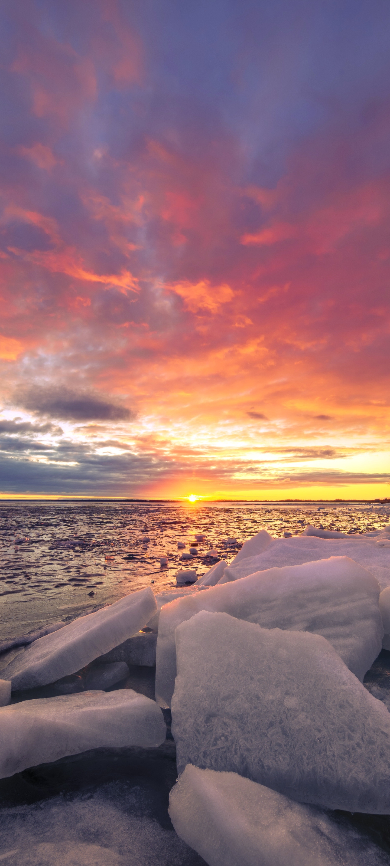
Question: How far away does the ice chunk @ x=289, y=609 sit from the point where this was shot in feet?
Answer: 5.9

Question: Between the ice chunk @ x=289, y=609 and point x=19, y=739, how far is it in feet?
Answer: 3.6

Question: how far behind point x=19, y=739, depth-wise, is point x=275, y=618 in feet?
Answer: 1.8

Question: Any idea how far point x=333, y=596 is from point x=275, y=618 in feet?
Answer: 0.9

Question: Give me the range from the camera to point x=333, y=596. Report lengths in feet.
Answer: 5.9

